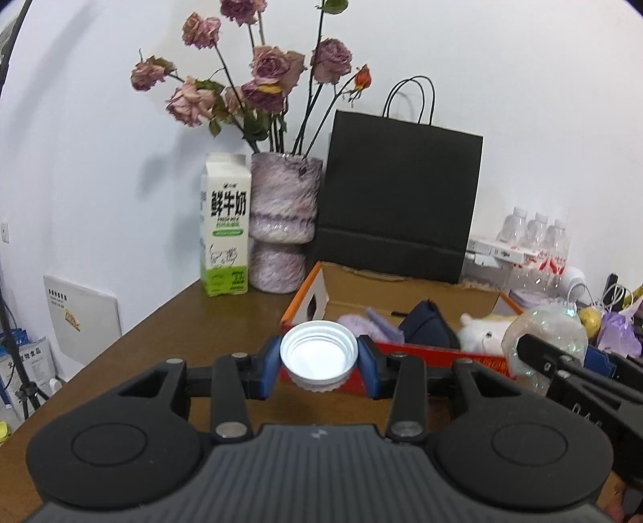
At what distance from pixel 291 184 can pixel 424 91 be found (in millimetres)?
344

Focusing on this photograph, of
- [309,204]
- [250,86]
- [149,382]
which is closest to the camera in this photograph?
[149,382]

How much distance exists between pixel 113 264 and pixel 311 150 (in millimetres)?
619

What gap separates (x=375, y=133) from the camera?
44.9 cm

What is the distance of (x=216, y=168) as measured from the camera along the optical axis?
0.445 metres

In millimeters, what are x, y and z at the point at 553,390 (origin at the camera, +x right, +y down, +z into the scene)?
(114, 60, 104)

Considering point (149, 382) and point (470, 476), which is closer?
point (470, 476)

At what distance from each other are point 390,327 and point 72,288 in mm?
988

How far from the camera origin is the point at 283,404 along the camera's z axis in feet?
0.895

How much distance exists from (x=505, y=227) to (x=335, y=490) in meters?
0.664

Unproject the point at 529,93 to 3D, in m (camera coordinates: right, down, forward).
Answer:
(0.472, -0.395, 0.468)

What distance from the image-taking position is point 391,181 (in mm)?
464

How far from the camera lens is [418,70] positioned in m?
0.497

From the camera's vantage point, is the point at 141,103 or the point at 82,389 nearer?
the point at 82,389

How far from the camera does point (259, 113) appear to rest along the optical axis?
1.405 feet

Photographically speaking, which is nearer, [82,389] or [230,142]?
[82,389]

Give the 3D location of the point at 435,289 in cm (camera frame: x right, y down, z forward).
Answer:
(19.5, 3.5, 48.0)

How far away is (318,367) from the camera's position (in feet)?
0.432

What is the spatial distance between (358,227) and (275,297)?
18.6 cm

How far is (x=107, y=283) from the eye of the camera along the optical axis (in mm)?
722

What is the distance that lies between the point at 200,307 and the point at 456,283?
429 mm

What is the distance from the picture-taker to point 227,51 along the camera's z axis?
0.521 meters

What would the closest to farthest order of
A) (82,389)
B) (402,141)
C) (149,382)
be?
1. (149,382)
2. (82,389)
3. (402,141)
